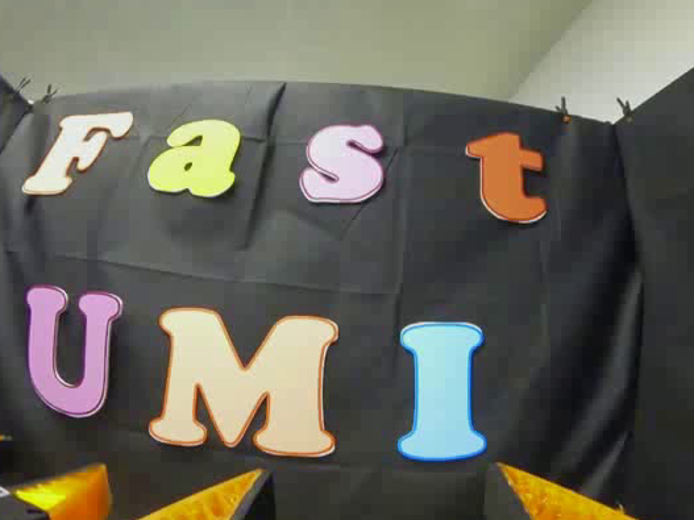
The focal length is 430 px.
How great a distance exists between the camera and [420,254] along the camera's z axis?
2.850 feet

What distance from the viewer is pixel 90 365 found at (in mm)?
741

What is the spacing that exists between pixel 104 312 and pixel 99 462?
36.5cm

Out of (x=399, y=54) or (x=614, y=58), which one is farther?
(x=399, y=54)

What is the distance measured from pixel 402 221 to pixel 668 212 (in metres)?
0.616

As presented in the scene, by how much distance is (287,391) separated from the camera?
750 millimetres

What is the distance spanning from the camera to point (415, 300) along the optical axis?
82.8cm

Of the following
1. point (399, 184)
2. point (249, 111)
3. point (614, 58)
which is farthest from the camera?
point (614, 58)

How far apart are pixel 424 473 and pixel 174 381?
519mm

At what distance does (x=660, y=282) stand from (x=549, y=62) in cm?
172.3

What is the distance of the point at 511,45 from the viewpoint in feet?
6.366

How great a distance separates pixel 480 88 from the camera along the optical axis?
235.3cm

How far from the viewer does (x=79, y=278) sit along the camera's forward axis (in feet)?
2.735

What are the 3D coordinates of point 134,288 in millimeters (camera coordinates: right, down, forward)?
(-460, 64, 827)

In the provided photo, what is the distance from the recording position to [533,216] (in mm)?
884

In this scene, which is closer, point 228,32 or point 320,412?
point 320,412

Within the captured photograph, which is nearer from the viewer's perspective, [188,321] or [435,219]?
[188,321]

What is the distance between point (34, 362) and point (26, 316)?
0.131 metres

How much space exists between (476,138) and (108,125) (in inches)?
40.69

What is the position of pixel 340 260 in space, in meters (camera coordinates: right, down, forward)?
(-0.014, 0.000, 0.872)

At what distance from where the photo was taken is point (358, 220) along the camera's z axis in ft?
2.990

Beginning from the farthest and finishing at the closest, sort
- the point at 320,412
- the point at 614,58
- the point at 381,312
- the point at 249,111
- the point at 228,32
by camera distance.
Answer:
the point at 228,32, the point at 614,58, the point at 249,111, the point at 381,312, the point at 320,412

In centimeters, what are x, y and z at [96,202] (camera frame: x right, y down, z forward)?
(-63.6, -17.4, 92.3)
